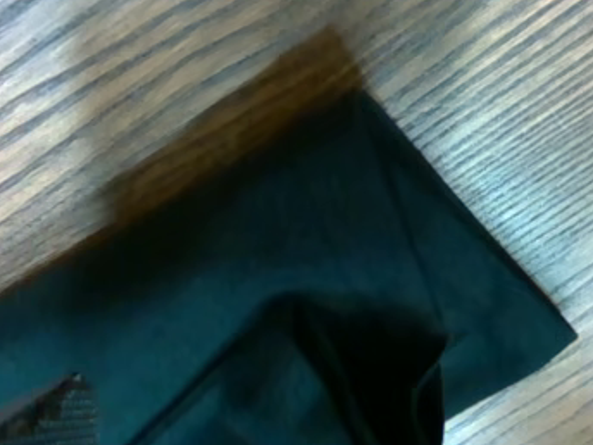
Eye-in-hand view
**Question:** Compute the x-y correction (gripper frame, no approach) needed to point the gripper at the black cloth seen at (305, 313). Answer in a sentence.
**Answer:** Aligning the claw with the black cloth seen at (305, 313) in the gripper's own frame takes 1.6 cm to the left and 3.3 cm down.

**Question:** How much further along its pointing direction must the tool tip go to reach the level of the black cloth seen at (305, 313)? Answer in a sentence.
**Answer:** The fingertips would draw even with the black cloth after a forward move of 7.2 cm.

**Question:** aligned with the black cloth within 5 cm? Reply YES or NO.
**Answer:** YES

